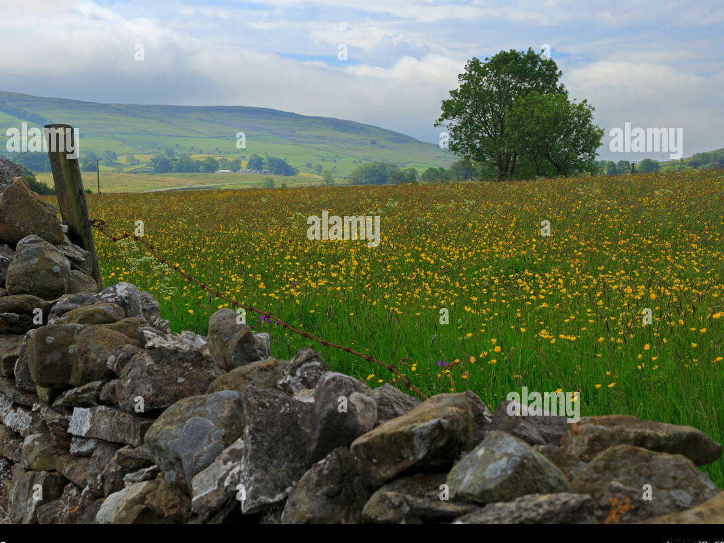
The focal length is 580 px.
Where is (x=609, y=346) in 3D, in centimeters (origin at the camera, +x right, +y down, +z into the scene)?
(210, 64, 499)

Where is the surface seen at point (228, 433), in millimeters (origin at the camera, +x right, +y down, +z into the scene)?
(-651, 789, 2802)

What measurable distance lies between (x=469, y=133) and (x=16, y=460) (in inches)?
1982

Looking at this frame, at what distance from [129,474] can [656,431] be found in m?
2.53

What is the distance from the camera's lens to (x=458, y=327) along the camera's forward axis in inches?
229

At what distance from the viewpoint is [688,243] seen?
1052 centimetres

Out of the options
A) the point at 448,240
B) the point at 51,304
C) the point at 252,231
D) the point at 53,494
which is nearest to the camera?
the point at 53,494

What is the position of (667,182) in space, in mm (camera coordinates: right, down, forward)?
(10047, -2938, 19271)

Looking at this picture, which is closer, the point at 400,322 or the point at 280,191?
the point at 400,322

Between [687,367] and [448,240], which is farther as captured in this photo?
[448,240]

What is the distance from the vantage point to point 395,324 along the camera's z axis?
18.8ft

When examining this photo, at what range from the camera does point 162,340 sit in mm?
3589

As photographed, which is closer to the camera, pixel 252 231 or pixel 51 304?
pixel 51 304

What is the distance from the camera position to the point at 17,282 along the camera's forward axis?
15.6 ft

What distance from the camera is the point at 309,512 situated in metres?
2.25

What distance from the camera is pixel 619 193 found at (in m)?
17.7

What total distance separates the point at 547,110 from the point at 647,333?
4389cm

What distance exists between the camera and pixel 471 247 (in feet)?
35.5

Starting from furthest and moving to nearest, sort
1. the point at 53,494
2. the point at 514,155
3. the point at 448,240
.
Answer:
the point at 514,155
the point at 448,240
the point at 53,494

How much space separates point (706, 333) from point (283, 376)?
4163 mm

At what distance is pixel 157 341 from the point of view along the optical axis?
355cm

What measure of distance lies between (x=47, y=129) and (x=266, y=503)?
4748mm

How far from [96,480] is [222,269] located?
6.16m
